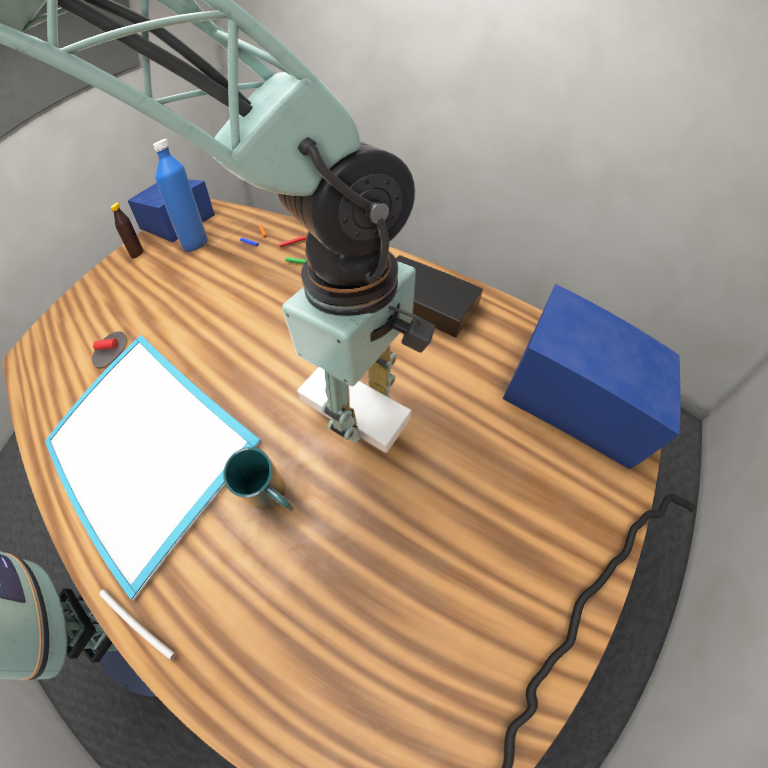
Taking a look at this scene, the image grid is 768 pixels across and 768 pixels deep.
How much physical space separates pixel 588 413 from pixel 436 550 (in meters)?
0.332

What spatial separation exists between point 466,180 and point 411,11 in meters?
0.891

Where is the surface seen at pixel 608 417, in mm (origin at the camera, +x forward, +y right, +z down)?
(468, 369, 55)

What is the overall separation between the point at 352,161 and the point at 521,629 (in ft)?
1.911

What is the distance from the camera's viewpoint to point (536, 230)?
1363mm

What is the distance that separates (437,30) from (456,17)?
10.9 centimetres

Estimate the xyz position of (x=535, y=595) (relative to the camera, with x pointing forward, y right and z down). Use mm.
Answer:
(405, 229, 320)

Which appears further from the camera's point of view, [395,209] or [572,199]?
[572,199]

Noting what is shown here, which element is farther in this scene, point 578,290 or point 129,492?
point 578,290

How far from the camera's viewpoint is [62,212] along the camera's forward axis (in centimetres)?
111.2

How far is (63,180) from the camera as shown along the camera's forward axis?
3.318 ft

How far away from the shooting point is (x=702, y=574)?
2.619 ft

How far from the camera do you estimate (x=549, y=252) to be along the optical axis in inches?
55.25

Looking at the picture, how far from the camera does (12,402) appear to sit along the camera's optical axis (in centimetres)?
57.8

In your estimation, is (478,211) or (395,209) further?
(478,211)

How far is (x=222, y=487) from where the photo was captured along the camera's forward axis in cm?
49.7

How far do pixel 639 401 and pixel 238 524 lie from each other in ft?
2.174

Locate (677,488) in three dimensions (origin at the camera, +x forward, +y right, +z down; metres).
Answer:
(1.149, 1.435, 0.511)

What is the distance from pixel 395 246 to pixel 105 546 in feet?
6.537

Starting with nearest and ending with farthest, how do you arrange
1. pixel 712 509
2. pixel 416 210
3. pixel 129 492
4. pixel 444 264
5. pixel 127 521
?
pixel 127 521 < pixel 129 492 < pixel 712 509 < pixel 416 210 < pixel 444 264

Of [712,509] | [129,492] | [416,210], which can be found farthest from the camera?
[416,210]

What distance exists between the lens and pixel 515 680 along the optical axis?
0.329 m

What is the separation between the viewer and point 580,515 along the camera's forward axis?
1.547 feet
